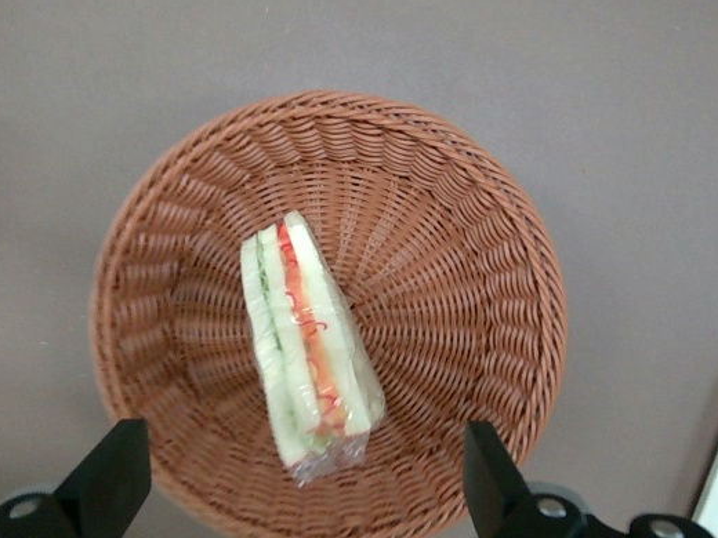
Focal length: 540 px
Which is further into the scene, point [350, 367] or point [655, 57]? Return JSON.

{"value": "point [655, 57]"}

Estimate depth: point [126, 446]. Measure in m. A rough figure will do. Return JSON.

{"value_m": 0.13}

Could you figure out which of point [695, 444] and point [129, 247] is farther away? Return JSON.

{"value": "point [695, 444]"}

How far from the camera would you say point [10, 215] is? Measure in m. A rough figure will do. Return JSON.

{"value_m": 0.37}

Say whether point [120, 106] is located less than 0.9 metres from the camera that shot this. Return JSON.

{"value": true}

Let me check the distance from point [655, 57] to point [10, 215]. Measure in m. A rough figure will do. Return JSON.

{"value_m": 0.46}

